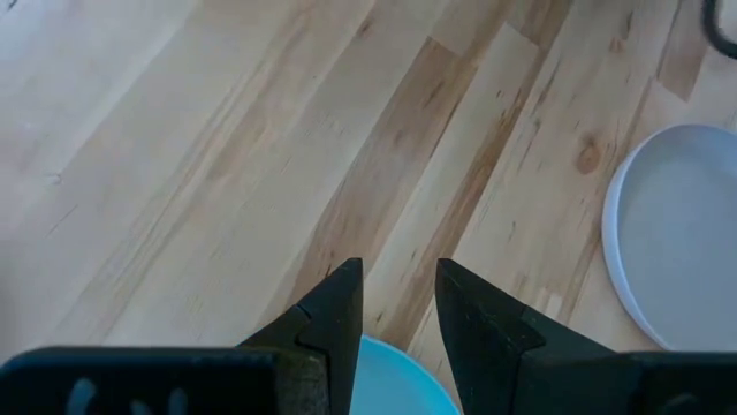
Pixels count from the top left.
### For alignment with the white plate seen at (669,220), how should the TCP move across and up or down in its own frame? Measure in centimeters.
right: 22.6, down: 5.2

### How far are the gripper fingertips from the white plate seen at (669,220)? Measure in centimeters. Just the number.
29.2

